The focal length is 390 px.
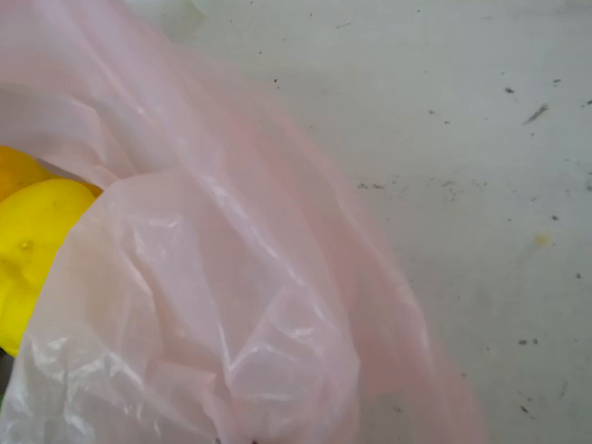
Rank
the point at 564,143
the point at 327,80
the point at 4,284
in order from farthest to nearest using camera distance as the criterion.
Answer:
1. the point at 327,80
2. the point at 564,143
3. the point at 4,284

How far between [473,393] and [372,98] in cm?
12.1

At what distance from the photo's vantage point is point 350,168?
7.05 inches

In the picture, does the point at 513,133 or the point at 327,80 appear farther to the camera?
the point at 327,80

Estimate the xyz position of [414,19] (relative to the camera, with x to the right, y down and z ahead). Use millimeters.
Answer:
(54, -90, 203)

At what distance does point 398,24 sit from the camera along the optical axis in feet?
0.67

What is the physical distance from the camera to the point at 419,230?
0.17 metres

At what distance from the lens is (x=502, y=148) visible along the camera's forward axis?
0.567 feet

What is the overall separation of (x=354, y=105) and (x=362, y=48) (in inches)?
1.22

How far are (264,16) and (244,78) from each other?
0.04 m

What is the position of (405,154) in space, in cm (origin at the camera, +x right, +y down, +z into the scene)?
(4.5, -2.6, 17.8)

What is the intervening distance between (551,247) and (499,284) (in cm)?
2.2

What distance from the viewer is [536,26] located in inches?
7.51

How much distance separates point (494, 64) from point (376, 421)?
0.15 m

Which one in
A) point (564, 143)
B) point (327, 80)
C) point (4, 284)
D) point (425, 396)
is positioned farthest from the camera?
point (327, 80)

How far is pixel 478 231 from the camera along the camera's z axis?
6.37 inches

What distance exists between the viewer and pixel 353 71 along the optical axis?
0.647 feet

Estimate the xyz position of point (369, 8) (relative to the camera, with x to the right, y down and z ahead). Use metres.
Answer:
(0.035, -0.100, 0.209)

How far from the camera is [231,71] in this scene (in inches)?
8.21

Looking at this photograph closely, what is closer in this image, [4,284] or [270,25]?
[4,284]

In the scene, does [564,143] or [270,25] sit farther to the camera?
[270,25]

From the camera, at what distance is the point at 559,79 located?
18.0 cm
